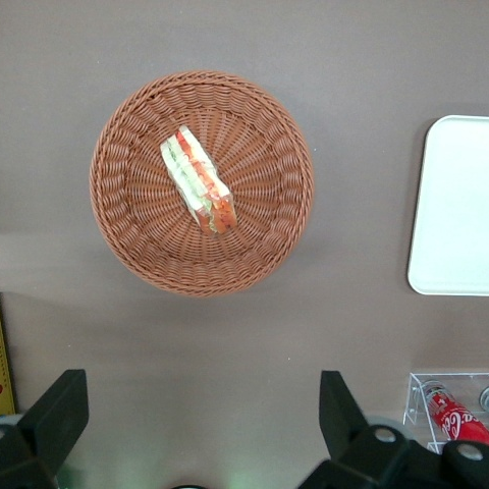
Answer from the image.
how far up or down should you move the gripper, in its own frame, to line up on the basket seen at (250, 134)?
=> up by 14.5 centimetres
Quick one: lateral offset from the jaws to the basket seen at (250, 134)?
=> right by 3.4 centimetres
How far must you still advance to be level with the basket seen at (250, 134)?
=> 41.5 centimetres
